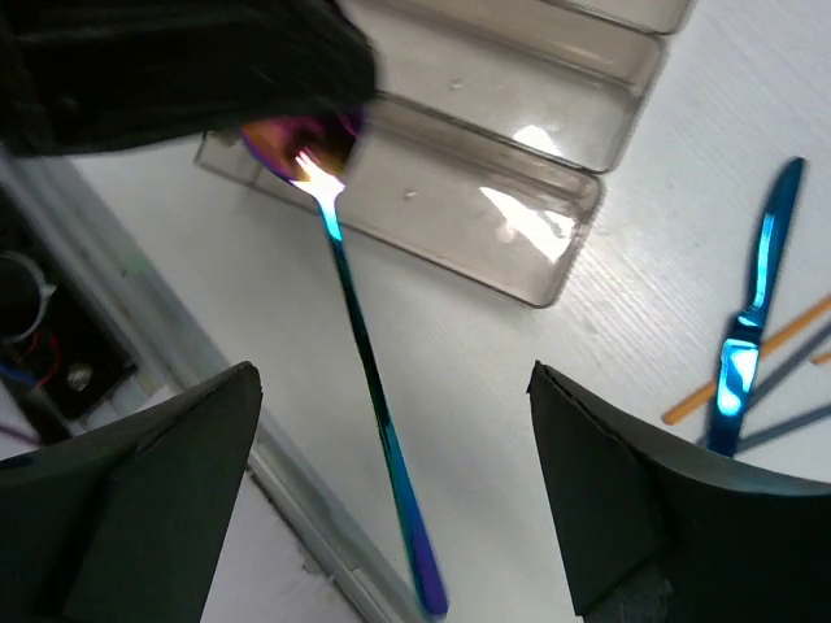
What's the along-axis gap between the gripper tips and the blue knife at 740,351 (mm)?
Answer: 102 mm
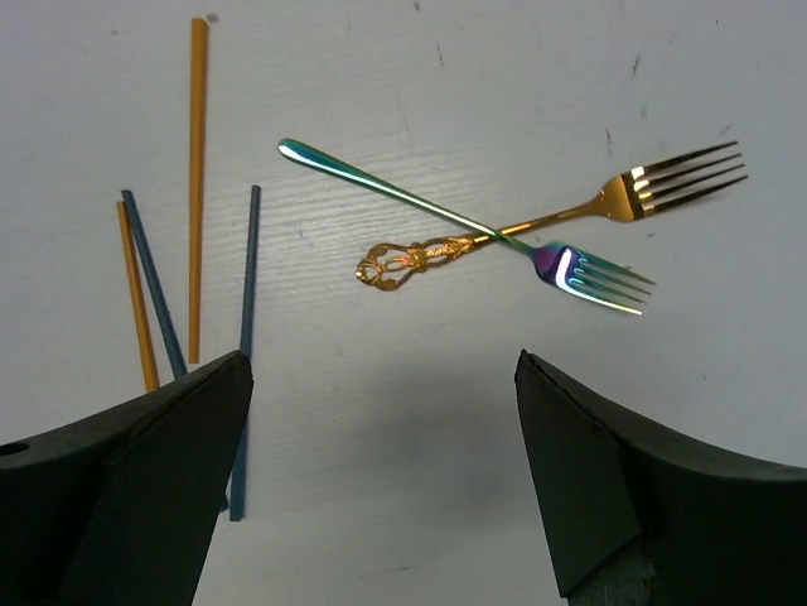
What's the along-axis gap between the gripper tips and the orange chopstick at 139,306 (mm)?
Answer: 94 mm
